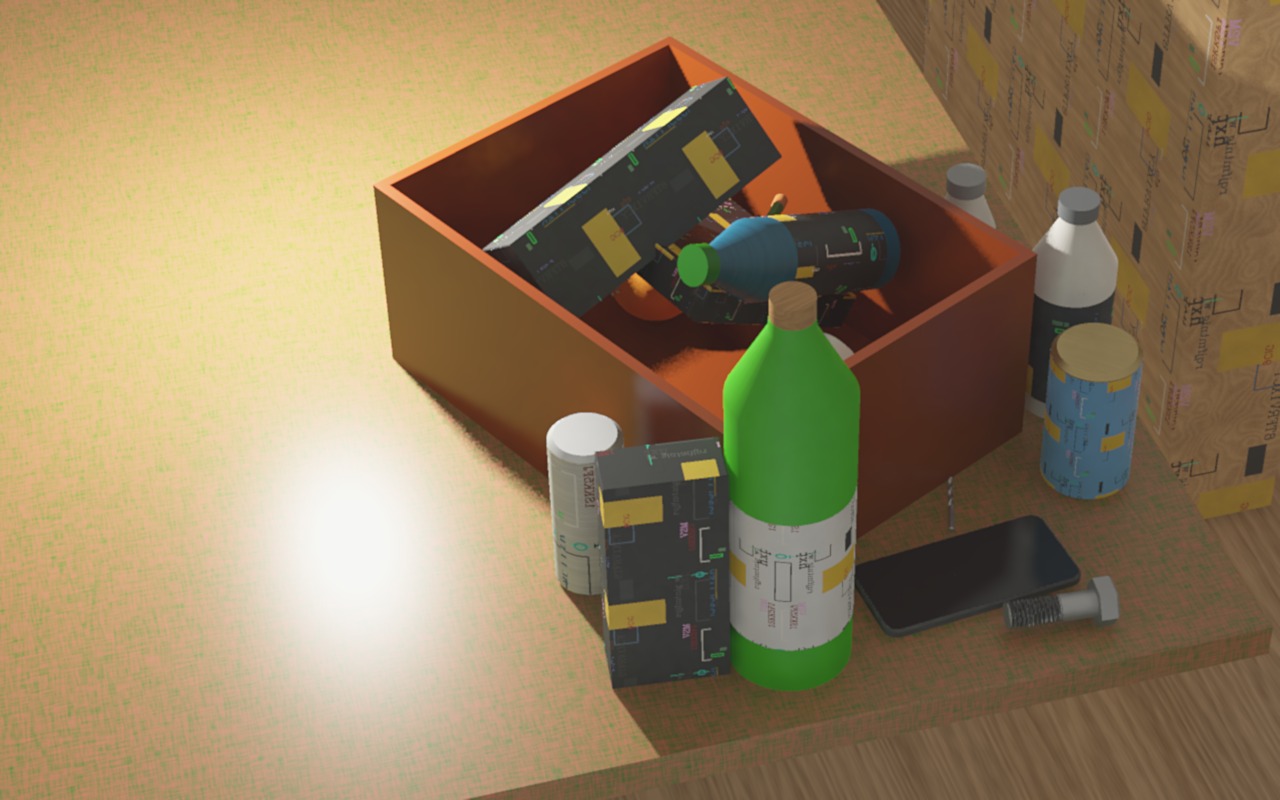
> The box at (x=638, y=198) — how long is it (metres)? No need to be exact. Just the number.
0.2
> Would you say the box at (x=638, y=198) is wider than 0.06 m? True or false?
true
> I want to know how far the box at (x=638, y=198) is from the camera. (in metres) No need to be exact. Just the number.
2.0
